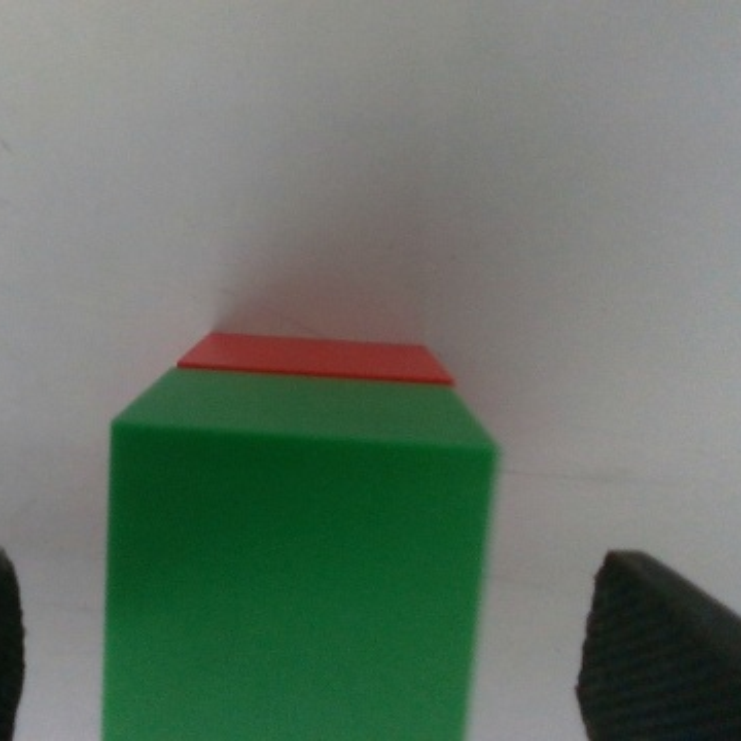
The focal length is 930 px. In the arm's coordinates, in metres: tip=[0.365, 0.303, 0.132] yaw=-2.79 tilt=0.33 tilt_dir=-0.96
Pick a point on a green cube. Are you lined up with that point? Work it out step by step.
Green cube: at (299, 554)
Going straight down, the gripper lands at: (295, 620)
Offset right in the image ~ 0.000 m
Offset up in the image ~ 0.009 m
Image right, in the arm's axes = (cos(yaw), sin(yaw)) = (cos(-2.79), sin(-2.79)) = (-0.939, -0.344)
Image up, in the arm's axes = (-sin(yaw), cos(yaw)) = (0.344, -0.939)
Move = offset right * image right + offset up * image up = 0.000 * (-0.939, -0.344) + 0.009 * (0.344, -0.939) = (0.003, -0.008) m
Goal = tip + move = (0.365, 0.303) + (0.003, -0.008) = (0.368, 0.295) m
Length of the move = sqrt(0.003**2 + (-0.008)**2) = 0.009 m
Lined up (within 0.02 m)? 0.009 < 0.02, so yes
